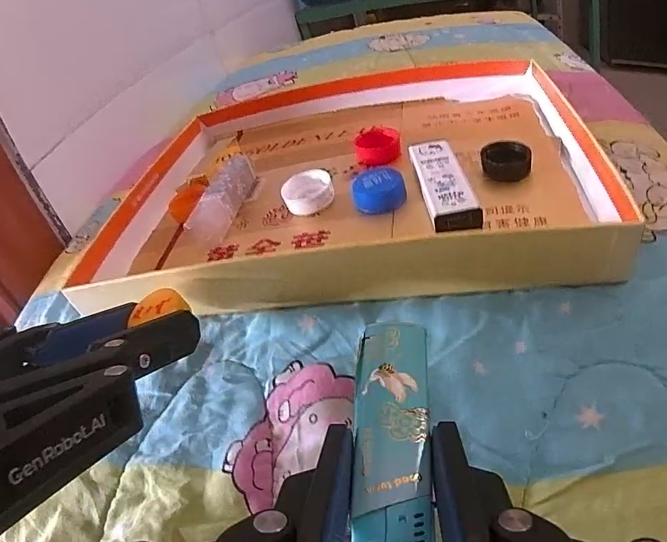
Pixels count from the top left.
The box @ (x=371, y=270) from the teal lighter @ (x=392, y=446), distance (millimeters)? about 88 mm
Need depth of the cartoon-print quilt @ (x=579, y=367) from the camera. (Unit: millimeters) about 142 mm
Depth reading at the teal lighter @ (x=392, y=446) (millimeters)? about 109 mm
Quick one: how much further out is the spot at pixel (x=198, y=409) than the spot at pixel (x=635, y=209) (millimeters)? about 28 mm
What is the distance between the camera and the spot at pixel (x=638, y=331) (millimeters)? about 145 mm
